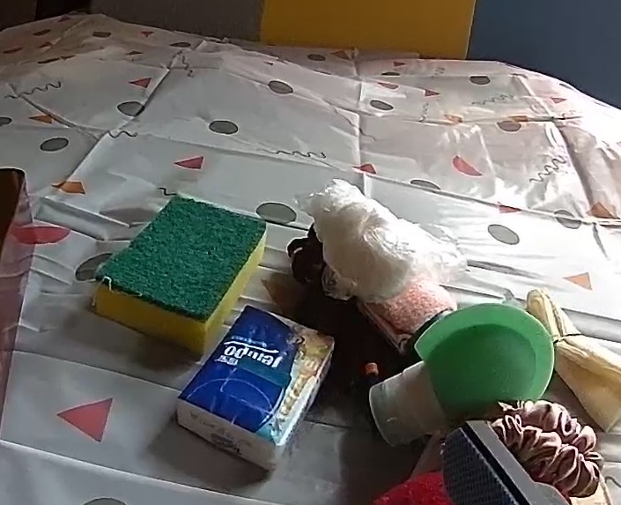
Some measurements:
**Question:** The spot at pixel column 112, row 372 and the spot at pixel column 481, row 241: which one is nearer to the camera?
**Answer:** spot at pixel column 112, row 372

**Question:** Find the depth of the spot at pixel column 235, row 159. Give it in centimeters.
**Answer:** 48.3

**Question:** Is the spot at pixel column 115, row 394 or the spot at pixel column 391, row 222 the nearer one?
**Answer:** spot at pixel column 115, row 394

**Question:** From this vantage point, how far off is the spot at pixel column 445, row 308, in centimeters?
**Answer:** 30.8

